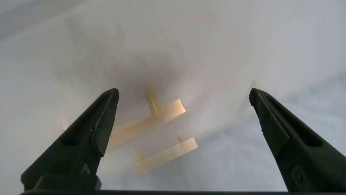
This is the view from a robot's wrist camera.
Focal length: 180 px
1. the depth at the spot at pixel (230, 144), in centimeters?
Looking through the camera, the spot at pixel (230, 144) is about 59 cm away.
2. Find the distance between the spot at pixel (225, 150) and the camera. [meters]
From the viewpoint of this photo, the spot at pixel (225, 150) is 0.59 m away.
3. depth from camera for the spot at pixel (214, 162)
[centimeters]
The spot at pixel (214, 162) sits 58 cm from the camera.
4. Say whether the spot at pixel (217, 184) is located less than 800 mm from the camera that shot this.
yep
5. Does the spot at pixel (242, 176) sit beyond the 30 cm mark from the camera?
yep
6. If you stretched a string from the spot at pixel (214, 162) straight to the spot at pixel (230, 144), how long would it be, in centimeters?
The estimated distance from the spot at pixel (230, 144) to the spot at pixel (214, 162) is 8 cm.
